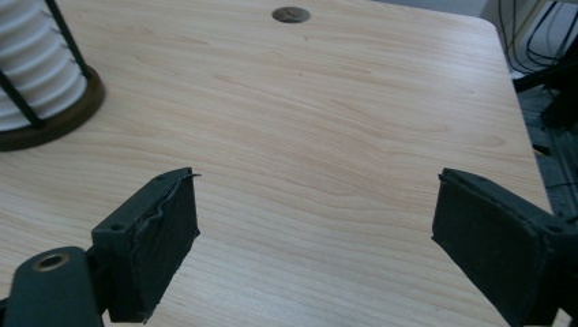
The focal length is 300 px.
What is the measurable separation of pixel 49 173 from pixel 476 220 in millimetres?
245

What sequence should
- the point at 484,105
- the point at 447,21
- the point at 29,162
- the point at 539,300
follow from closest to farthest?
the point at 539,300
the point at 29,162
the point at 484,105
the point at 447,21

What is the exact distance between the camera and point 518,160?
223 mm

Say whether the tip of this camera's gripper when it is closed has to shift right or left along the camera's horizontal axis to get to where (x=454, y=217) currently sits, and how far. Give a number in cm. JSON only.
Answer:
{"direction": "right", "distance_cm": 4.0}

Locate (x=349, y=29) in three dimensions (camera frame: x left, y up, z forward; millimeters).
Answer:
(-74, 162, 356)

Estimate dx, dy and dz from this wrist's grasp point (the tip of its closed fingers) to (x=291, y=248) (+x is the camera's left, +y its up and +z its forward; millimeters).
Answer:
(7, -43, 58)

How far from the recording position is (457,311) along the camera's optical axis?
0.151 meters

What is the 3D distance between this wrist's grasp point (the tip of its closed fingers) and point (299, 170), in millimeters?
97

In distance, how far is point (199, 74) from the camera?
283mm

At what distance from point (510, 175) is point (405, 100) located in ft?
0.334

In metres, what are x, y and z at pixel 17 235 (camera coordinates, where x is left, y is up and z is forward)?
(0.157, -0.042, 0.170)

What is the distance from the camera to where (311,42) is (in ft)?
1.087

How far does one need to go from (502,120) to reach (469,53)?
0.372ft

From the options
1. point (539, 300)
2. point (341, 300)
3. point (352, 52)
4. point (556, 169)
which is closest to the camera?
point (539, 300)

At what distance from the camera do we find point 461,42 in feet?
1.125

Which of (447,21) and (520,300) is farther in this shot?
(447,21)

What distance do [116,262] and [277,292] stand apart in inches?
4.21

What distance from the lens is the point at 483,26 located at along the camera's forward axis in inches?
14.71

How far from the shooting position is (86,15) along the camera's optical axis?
1.171 feet

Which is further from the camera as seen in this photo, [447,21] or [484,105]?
[447,21]

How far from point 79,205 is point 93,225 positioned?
2.0 centimetres

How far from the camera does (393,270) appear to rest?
16.4cm

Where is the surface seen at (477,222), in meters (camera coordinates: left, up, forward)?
(-0.050, -0.016, 0.077)

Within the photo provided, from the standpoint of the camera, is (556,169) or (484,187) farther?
(556,169)

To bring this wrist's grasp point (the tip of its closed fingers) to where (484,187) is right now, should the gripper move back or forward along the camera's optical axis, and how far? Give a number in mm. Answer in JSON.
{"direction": "back", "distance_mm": 35}

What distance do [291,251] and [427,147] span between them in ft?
0.448

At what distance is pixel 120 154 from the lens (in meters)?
0.214
